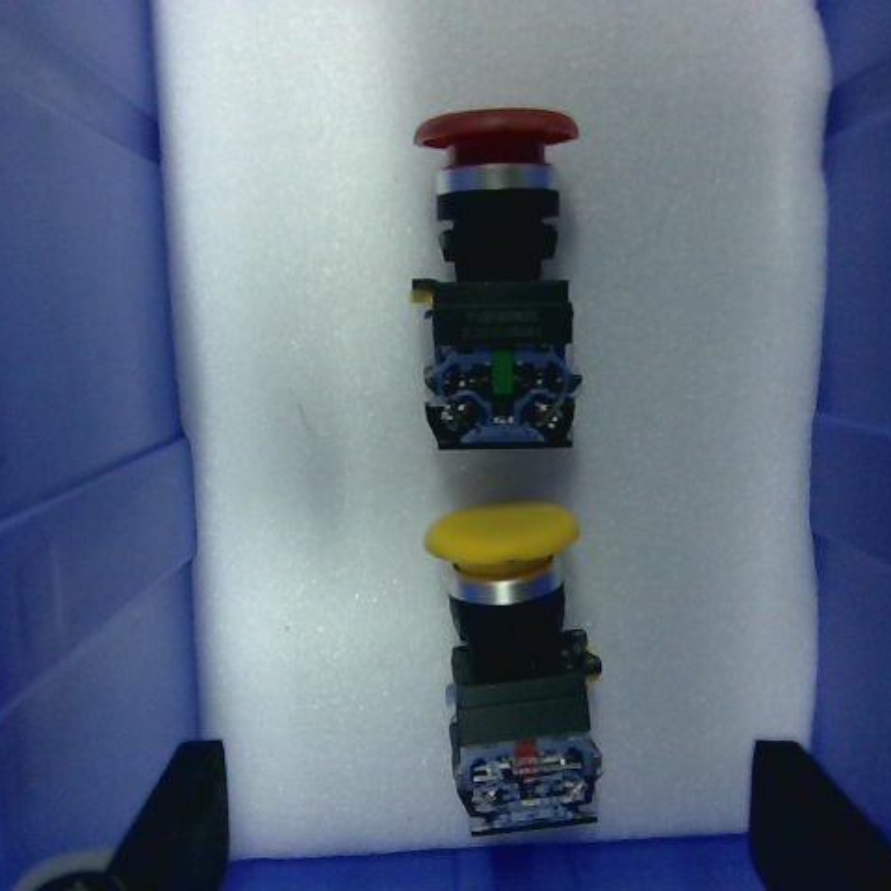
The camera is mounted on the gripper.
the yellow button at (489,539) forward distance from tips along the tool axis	54 millimeters
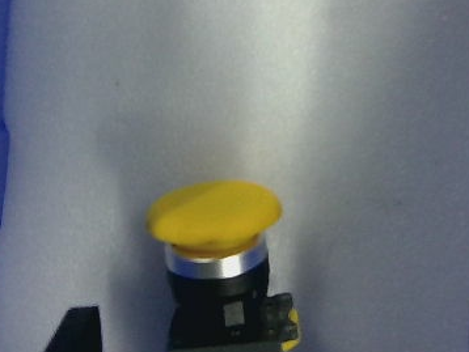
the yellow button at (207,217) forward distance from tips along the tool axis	13 millimeters
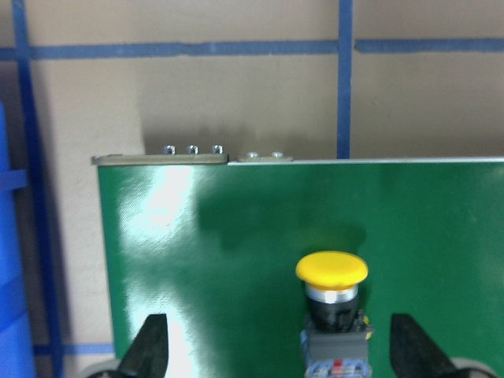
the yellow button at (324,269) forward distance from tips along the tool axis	60 millimeters
